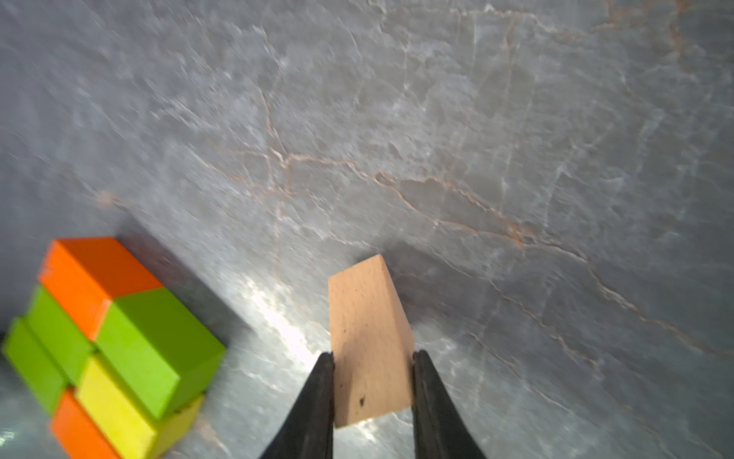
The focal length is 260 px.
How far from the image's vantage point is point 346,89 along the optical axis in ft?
0.449

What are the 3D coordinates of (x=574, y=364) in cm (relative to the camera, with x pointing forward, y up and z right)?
(10.9, -5.6, 8.8)

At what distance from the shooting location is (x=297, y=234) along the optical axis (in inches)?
5.69

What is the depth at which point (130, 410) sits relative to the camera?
136mm

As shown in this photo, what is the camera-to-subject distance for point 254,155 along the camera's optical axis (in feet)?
0.499

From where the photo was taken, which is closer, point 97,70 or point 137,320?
point 137,320

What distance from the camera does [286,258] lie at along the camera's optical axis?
14.6 centimetres

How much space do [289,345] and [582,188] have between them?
0.527 ft

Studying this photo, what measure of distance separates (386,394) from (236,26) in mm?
197

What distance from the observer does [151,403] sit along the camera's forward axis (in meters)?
0.132

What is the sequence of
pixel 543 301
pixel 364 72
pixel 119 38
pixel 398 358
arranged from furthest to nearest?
pixel 119 38 → pixel 364 72 → pixel 543 301 → pixel 398 358

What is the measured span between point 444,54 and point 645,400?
0.530 ft

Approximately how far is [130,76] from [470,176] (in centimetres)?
23.5

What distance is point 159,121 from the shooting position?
173 millimetres

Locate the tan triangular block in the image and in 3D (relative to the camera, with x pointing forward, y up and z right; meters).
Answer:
(369,337), at (0.091, -0.038, 0.001)

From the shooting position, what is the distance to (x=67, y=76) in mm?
199

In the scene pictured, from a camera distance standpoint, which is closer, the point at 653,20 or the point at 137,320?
the point at 653,20

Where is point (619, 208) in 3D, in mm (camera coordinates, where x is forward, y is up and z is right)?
(105, 6, 103)
